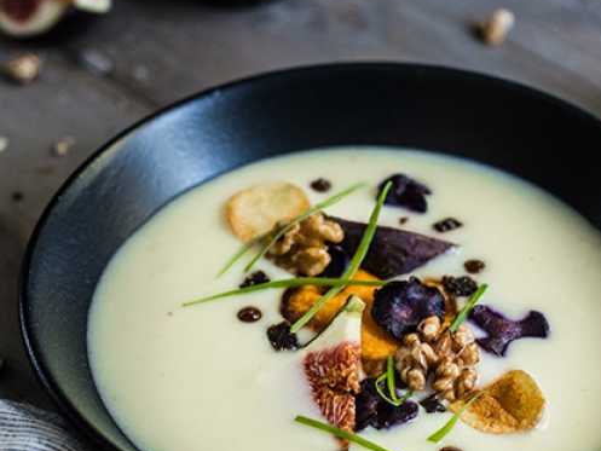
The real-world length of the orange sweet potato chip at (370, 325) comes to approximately 5.1 cm.
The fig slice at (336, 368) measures 1.7 cm across.
